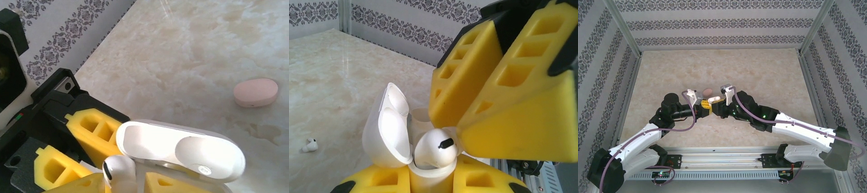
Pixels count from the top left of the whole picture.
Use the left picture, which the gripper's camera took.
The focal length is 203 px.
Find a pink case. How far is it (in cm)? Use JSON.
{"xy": [255, 92], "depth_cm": 30.8}
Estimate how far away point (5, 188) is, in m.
0.121
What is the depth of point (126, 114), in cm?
44.6
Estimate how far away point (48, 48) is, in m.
0.626
